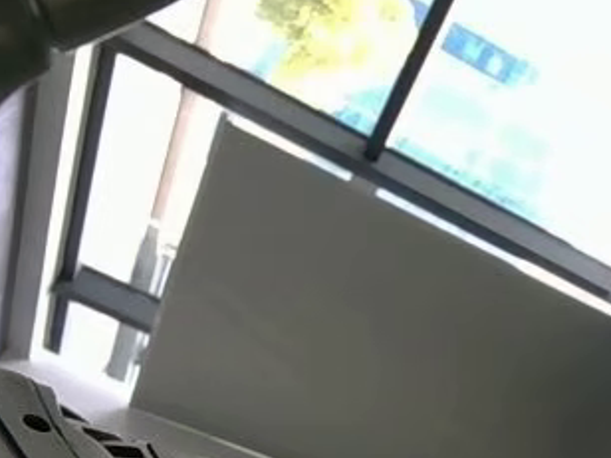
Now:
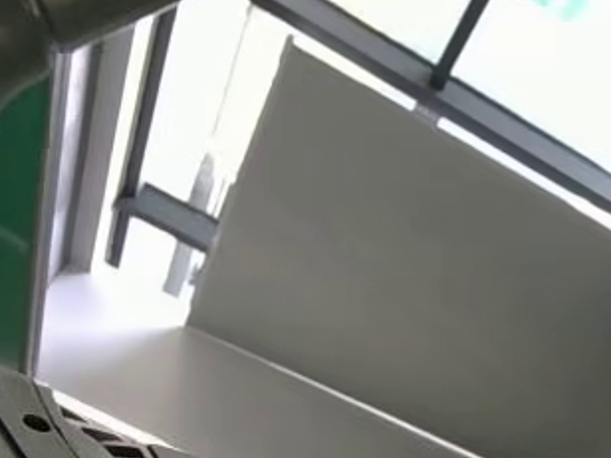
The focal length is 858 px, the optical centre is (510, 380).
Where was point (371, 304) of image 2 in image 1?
[319, 374]
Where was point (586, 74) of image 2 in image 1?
[517, 138]
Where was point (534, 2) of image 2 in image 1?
[472, 68]
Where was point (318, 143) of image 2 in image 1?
[256, 218]
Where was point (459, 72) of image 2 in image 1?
[394, 143]
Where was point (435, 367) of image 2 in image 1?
[387, 433]
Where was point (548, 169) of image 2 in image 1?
[486, 232]
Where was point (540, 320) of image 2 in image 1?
[489, 380]
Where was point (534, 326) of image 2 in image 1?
[483, 386]
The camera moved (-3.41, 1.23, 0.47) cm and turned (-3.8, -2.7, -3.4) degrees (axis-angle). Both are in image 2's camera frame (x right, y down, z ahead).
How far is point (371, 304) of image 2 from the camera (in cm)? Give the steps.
Same point in image 1: (319, 374)
Lens distortion: small
Without the rotation = (319, 374) rotated by (3.8, 2.7, 3.4) degrees = (363, 307)
Disparity in x = 363 - 371 = -8 px, too small to triangulate
Depth by eye ~ 337.0 cm
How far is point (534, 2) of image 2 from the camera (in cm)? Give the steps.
Same point in image 1: (472, 68)
Lens distortion: small
Without the rotation = (472, 68) rotated by (3.8, 2.7, 3.4) degrees = (533, 2)
Disparity in x = 533 - 534 = -1 px, too small to triangulate
Depth by eye ~ 263.6 cm
